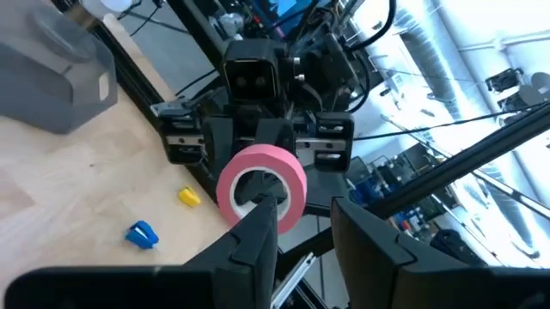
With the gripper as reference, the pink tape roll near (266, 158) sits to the left.
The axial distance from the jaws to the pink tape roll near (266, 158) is 7.1 cm.
